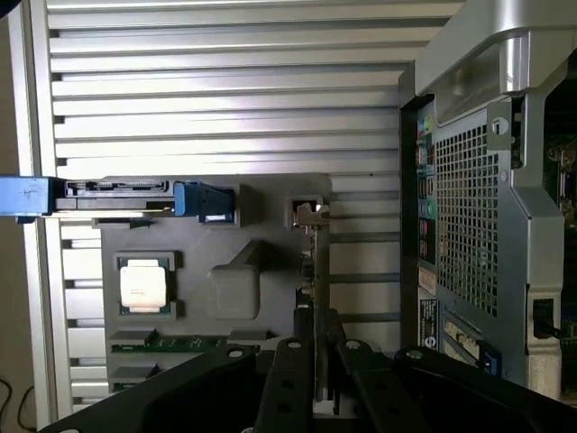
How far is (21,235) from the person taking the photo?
1.241ft

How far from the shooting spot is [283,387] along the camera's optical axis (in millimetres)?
84

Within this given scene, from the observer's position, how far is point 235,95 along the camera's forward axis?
1.103ft

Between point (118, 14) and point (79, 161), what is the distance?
5.66 inches

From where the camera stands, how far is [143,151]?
34.2cm

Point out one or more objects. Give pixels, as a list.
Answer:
- gpu (317,271)

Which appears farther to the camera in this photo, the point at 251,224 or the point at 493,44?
the point at 251,224

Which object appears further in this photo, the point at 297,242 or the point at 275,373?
the point at 297,242

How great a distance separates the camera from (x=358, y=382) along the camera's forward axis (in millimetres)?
86

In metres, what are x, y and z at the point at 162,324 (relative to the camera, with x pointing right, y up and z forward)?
(-0.121, -0.100, 0.342)

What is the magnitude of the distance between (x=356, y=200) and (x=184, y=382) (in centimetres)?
27.5

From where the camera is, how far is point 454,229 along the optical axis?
24.9 centimetres

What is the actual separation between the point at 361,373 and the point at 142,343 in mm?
283

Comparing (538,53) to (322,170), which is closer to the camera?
(538,53)

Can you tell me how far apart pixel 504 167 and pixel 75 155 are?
360 mm

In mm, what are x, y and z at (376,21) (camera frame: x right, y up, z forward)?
(82, 185, 326)

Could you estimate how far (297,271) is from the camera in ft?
1.110

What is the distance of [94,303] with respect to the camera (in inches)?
13.75
